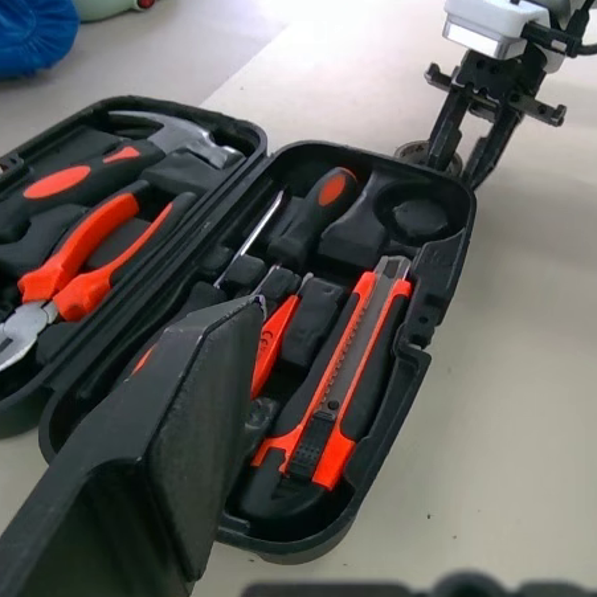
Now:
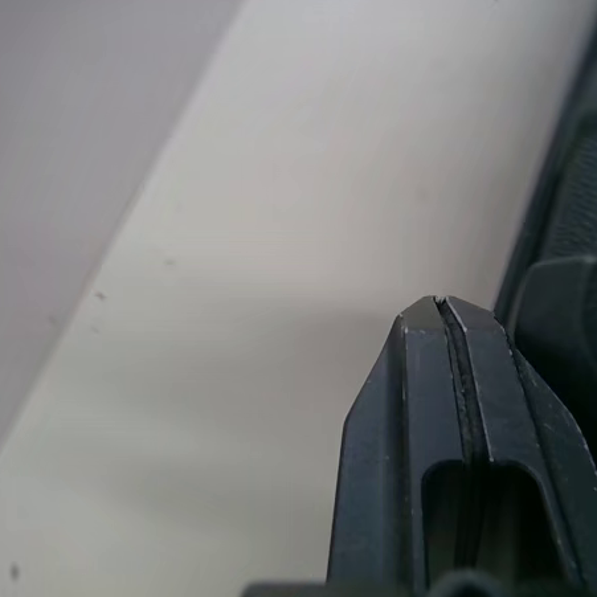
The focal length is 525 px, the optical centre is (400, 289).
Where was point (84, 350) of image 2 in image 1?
out of view
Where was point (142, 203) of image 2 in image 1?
out of view
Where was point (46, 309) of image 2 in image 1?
out of view
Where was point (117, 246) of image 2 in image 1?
out of view
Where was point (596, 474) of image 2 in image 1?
on the gripper
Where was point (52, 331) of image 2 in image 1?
out of view
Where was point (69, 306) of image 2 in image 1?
out of view
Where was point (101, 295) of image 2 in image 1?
out of view
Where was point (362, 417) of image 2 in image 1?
on the gripper
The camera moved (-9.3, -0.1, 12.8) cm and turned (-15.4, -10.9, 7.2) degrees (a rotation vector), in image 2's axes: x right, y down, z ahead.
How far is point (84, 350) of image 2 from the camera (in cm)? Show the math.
Match in image 1: out of view, so can't triangulate
Estimated depth ≈ 16.0 cm
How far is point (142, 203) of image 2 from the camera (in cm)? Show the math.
Match in image 1: out of view, so can't triangulate
Estimated depth ≈ 18.2 cm
